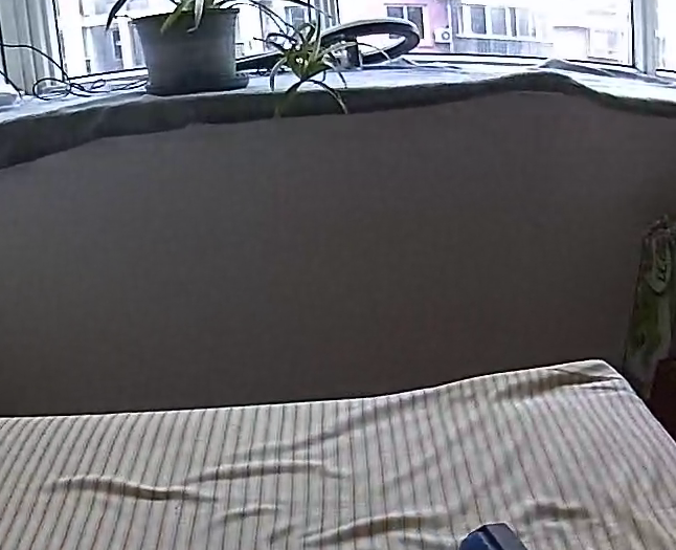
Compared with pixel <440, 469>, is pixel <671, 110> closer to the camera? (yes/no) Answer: No
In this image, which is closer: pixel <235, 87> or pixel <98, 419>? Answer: pixel <98, 419>
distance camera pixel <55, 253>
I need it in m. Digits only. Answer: 0.803
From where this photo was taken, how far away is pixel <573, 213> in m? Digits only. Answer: 0.873
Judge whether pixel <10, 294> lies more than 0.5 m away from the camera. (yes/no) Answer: Yes
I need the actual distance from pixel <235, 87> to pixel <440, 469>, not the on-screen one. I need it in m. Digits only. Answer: 0.608
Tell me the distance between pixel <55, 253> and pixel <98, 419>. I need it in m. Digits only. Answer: 0.444
